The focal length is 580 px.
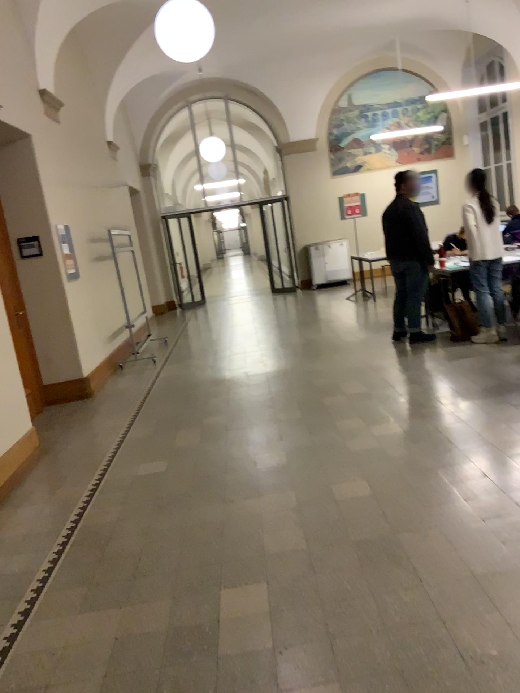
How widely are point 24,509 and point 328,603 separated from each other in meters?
2.10

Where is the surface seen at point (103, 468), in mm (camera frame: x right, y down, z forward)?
(-1066, 885, 3949)

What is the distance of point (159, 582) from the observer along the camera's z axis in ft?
8.29

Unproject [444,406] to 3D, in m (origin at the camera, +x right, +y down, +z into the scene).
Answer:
(1.35, 0.49, 4.20)

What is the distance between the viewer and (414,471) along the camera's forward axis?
127 inches

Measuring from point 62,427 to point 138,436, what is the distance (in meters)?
0.84

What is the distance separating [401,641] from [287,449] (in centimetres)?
191

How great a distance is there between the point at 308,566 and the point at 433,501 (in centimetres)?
77

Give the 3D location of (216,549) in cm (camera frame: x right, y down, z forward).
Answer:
(-20, 99, 272)

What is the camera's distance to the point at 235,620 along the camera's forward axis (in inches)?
86.4

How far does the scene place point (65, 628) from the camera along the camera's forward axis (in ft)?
7.59

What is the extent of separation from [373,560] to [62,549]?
1.57 metres

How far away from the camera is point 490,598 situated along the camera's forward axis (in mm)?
2104

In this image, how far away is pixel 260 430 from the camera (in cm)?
426

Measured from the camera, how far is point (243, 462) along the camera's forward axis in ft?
12.1

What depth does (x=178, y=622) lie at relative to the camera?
2232 mm

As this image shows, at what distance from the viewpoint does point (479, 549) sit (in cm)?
240
